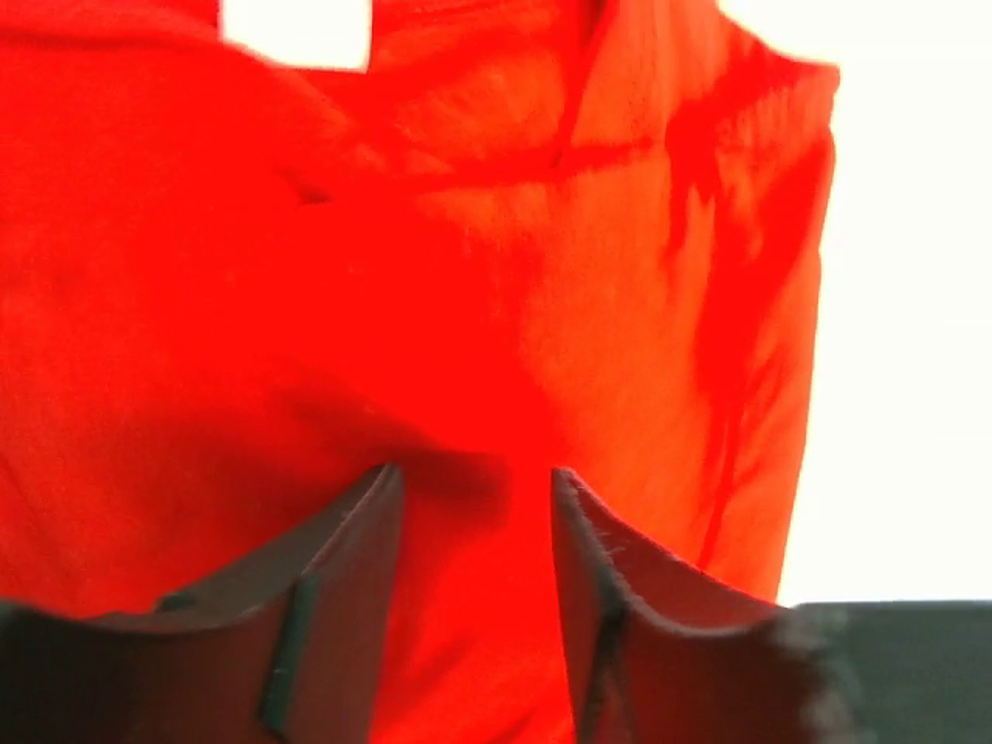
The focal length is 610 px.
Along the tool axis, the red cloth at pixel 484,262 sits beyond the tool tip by 1.2 in.
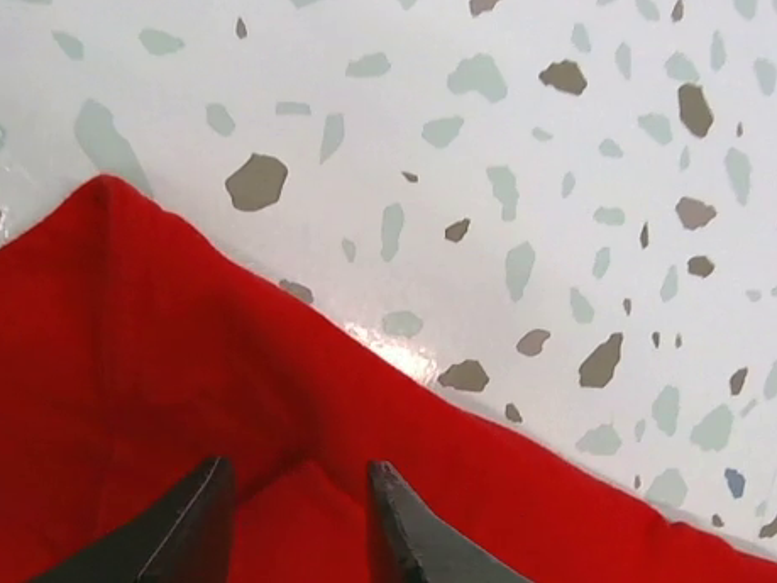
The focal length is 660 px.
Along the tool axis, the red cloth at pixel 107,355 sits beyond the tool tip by 1.1 in.
